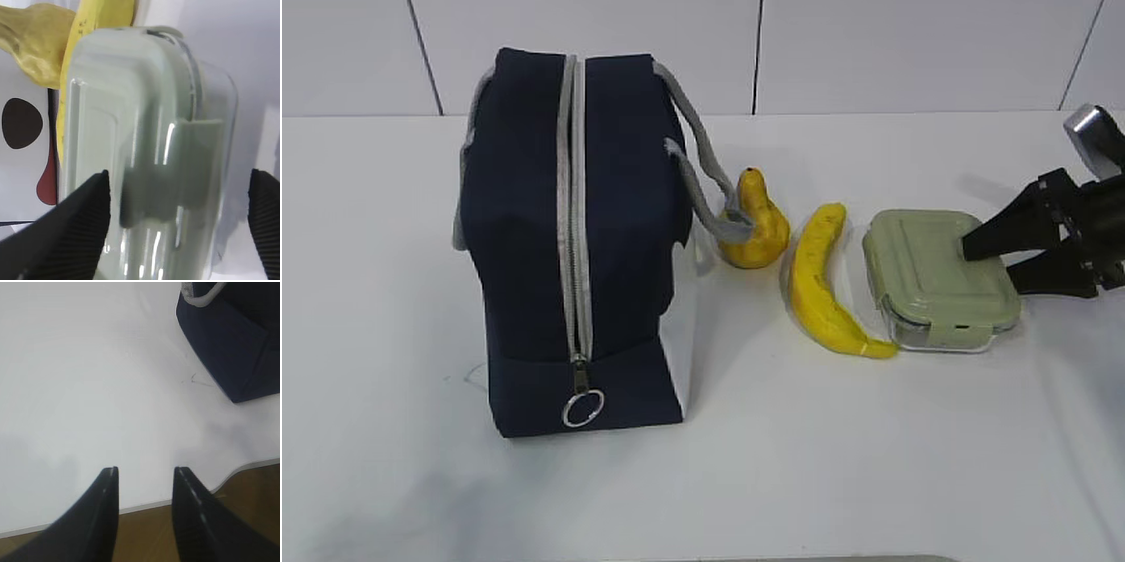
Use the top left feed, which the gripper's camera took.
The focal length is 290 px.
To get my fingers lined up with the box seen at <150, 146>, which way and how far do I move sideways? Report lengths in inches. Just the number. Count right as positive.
-0.4
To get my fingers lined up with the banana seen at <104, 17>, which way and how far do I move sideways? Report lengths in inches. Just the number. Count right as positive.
-1.9
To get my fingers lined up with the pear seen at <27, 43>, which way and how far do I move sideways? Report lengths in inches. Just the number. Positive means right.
-4.7
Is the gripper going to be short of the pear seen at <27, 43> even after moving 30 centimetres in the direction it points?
nope
